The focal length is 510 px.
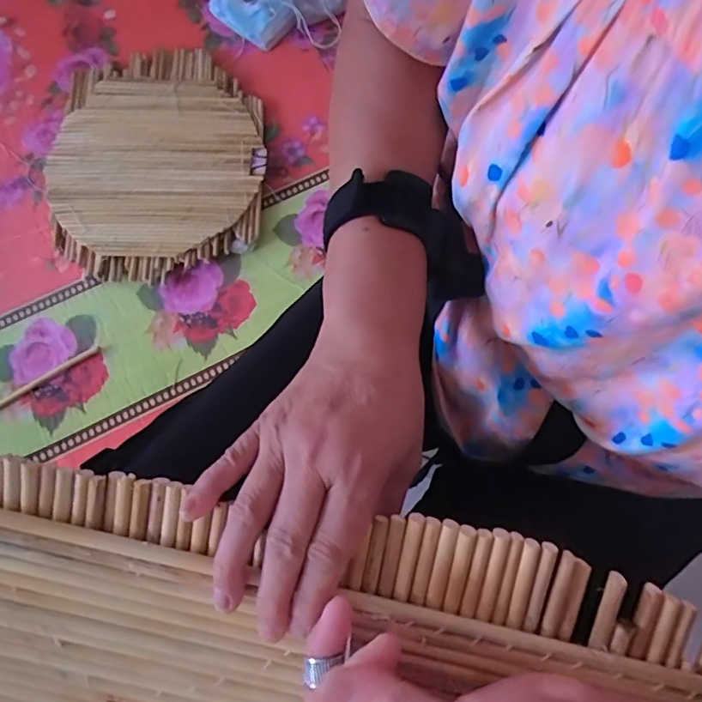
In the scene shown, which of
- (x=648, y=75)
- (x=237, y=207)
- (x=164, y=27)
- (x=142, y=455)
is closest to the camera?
(x=648, y=75)

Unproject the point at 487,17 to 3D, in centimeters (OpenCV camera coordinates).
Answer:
(6.2, -15.1, 23.3)

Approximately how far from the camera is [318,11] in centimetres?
88.1

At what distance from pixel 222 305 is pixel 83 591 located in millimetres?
540

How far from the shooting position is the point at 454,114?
0.982ft

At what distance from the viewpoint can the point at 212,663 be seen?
25.5cm

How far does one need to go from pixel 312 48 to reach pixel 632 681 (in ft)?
3.117

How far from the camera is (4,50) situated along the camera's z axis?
32.82 inches

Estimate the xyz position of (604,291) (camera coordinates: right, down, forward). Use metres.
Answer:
(0.106, -0.025, 0.214)

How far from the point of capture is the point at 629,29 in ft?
0.548

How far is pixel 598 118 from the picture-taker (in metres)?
0.185

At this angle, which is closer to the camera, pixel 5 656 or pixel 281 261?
pixel 5 656

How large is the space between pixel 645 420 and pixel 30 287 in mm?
814

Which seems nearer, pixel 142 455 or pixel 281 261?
pixel 142 455

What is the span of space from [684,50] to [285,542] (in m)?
0.230

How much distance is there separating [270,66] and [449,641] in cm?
89.9

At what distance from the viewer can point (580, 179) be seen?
20.3cm

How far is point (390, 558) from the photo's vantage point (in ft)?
0.804

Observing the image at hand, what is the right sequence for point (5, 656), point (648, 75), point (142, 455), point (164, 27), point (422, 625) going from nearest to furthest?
point (648, 75) → point (422, 625) → point (5, 656) → point (142, 455) → point (164, 27)

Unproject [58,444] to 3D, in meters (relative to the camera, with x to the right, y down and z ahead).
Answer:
(-0.402, 0.128, 0.706)

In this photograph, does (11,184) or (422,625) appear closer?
(422,625)

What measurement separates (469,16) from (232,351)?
0.564m

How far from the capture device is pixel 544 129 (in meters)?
0.210
